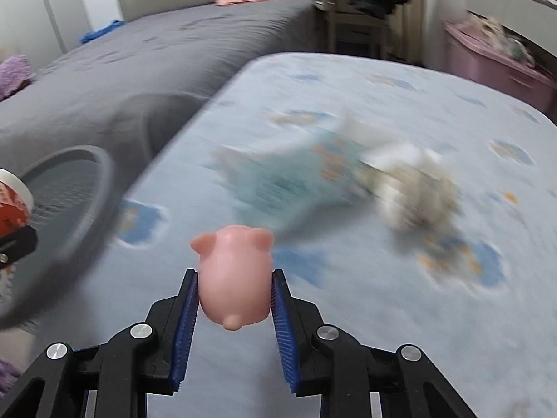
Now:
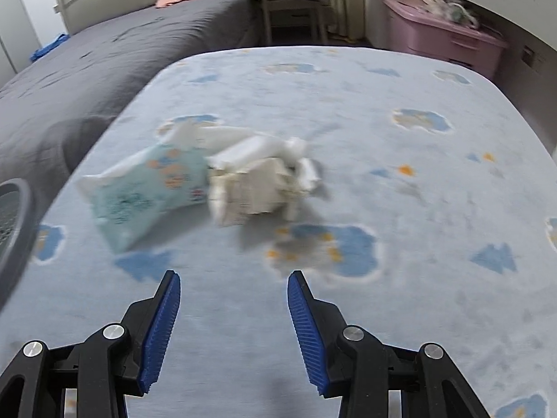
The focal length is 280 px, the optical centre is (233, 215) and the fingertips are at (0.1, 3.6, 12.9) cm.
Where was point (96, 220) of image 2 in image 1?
[235, 203]
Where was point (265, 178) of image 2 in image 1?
[441, 186]
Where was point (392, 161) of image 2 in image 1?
[499, 187]
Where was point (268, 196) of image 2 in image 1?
[438, 204]
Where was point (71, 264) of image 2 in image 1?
[178, 253]
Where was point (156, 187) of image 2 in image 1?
[314, 176]
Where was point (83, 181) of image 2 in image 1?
[227, 152]
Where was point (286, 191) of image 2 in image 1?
[445, 202]
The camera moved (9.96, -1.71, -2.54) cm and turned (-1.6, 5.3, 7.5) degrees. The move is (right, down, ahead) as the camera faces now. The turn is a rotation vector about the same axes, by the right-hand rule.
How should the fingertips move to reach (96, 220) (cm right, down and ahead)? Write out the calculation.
Match in image 1: (235, 203)
Lens distortion: too large to triangulate
Depth by eye ~ 22.4 cm
Right of the camera ~ -11.9 cm
Down from the camera ~ 0.4 cm
From the fingertips = (right, down, depth) - fingertips = (-11.9, 0.4, 22.4) - (0.1, 3.6, 12.9) = (-12.0, -3.2, 9.5) cm
If I closed now, would that point be between the fingertips? no
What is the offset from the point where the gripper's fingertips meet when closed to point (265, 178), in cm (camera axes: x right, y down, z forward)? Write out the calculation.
Match in image 1: (441, 186)
Lens distortion: too large to triangulate
Depth by eye ~ 18.8 cm
Right of the camera = (x - centre x) * depth / focal length = (265 - 233) * 18.8 / 280 = 2.1 cm
Down from the camera = (y - centre y) * depth / focal length = (178 - 215) * 18.8 / 280 = -2.5 cm
From the fingertips = (right, down, depth) - fingertips = (2.1, -2.5, 18.8) - (0.1, 3.6, 12.9) = (2.0, -6.1, 5.9) cm
If I closed now, would that point be between the fingertips? no
